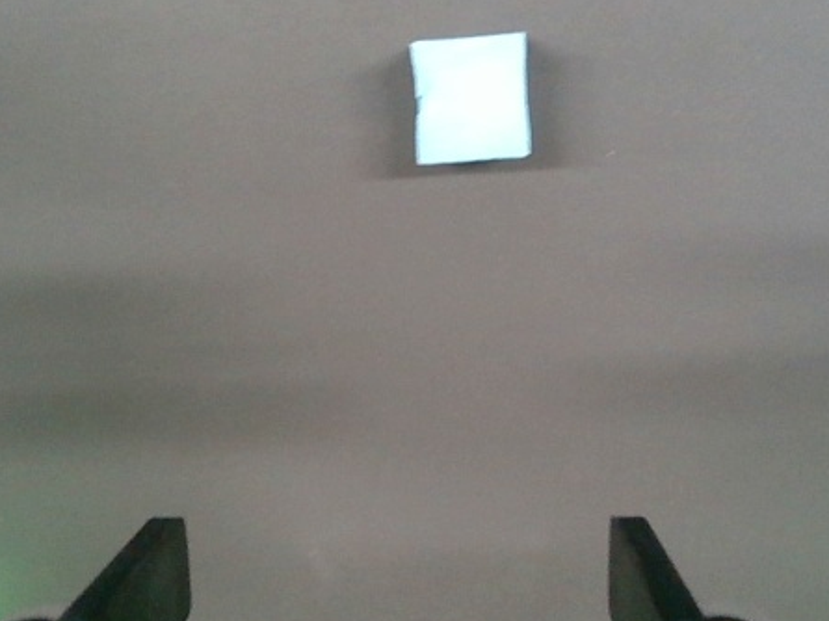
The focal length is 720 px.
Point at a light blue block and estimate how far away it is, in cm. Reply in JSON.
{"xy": [471, 80], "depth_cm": 37.8}
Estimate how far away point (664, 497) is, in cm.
51.0
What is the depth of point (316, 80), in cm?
42.0
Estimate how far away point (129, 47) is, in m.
0.415
